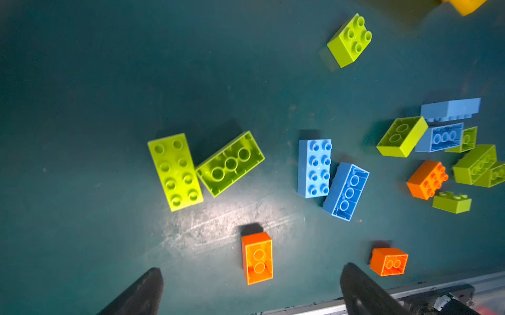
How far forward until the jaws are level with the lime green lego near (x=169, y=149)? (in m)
0.089 m
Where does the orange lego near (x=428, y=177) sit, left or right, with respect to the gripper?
right
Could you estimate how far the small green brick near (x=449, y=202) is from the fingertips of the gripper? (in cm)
37.4 cm
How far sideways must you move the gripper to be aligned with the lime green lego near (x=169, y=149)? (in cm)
left by 7.0 cm
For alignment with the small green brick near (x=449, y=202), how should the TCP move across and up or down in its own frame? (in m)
right by 0.325 m, down by 0.084 m
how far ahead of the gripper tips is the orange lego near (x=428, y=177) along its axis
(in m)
0.167 m
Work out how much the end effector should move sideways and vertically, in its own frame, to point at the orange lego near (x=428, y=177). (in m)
right by 0.271 m, down by 0.041 m
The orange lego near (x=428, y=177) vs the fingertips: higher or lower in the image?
higher
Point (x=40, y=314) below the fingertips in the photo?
yes
